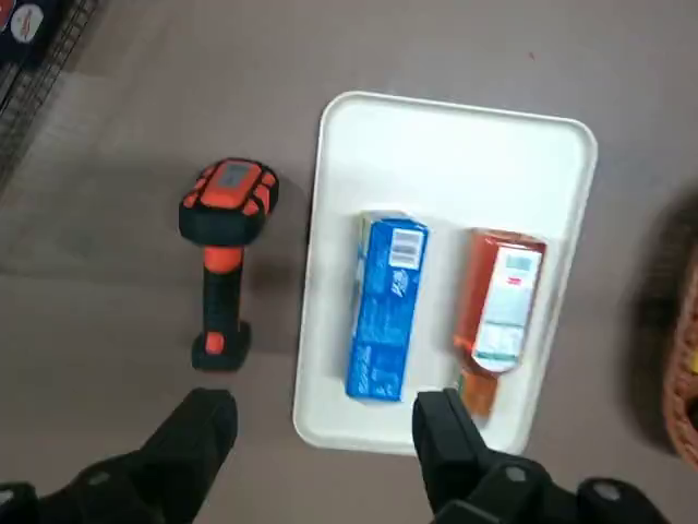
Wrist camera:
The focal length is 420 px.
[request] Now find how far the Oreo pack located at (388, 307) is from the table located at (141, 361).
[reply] That's roughly 28.4 cm.
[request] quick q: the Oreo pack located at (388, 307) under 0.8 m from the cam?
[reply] Yes.
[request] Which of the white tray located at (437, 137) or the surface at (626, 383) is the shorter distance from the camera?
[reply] The white tray located at (437, 137) is nearer the lens.
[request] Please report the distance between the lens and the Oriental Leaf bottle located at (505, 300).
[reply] About 38.2 cm from the camera.
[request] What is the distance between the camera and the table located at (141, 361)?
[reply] About 46.2 cm from the camera.
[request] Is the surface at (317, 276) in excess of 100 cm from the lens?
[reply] No.
